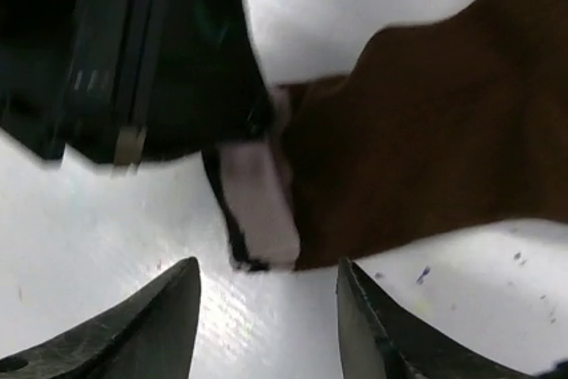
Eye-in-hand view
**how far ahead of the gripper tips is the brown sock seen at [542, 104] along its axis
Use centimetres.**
Around 6.4 cm

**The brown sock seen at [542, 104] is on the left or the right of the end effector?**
Right

